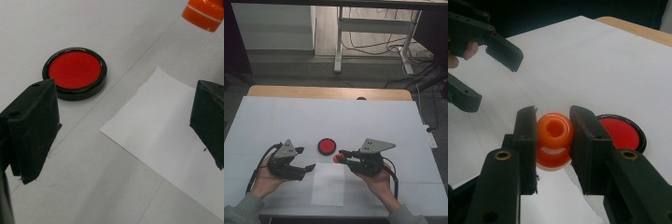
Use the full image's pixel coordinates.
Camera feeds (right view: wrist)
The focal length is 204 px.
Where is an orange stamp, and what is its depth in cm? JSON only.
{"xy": [553, 137], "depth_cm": 9.2}
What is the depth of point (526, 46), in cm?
46.0
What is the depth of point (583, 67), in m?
0.366
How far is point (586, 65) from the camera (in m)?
0.369
